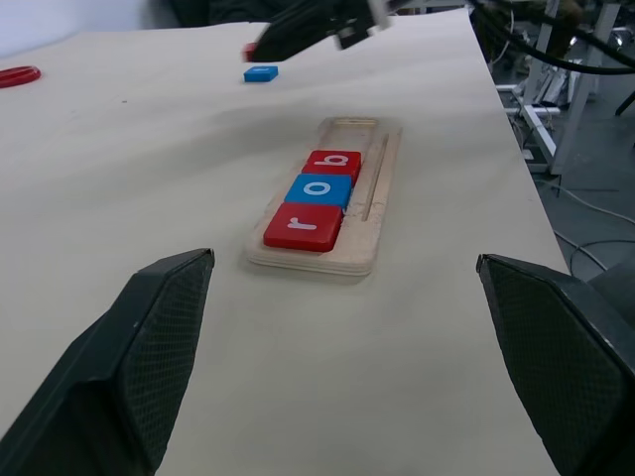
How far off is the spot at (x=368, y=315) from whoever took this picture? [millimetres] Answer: 154 millimetres
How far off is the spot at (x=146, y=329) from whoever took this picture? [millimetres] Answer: 64 millimetres
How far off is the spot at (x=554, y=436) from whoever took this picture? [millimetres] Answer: 70 millimetres
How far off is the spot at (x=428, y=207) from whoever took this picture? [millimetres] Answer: 208 millimetres
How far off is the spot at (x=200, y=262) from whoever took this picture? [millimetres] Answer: 93 millimetres
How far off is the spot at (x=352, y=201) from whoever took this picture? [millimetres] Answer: 204 millimetres
